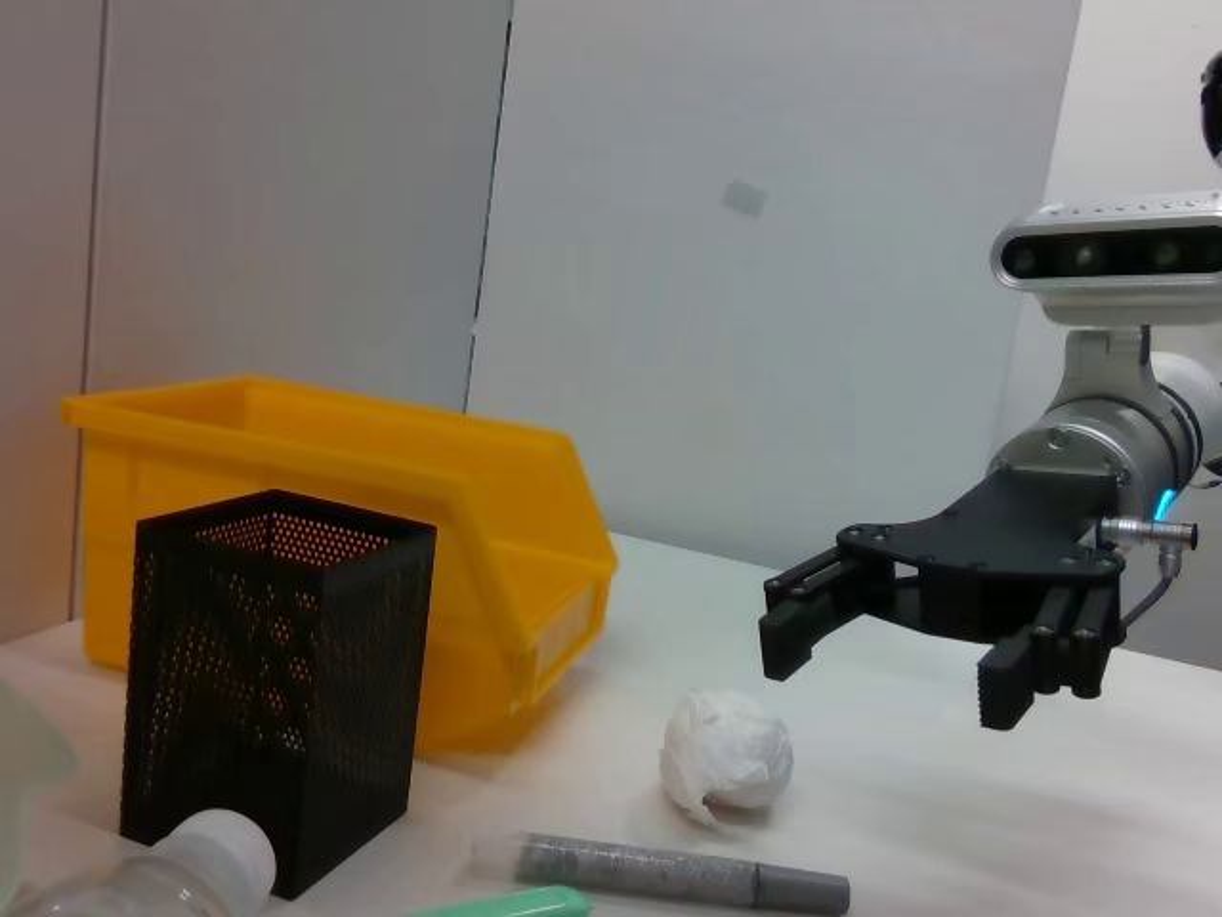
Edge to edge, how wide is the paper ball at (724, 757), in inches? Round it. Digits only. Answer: 2
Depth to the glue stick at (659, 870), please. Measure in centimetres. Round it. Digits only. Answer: 40
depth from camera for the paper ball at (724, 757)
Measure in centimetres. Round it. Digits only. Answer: 44
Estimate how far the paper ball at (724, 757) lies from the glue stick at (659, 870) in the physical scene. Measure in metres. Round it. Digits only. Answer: 0.06
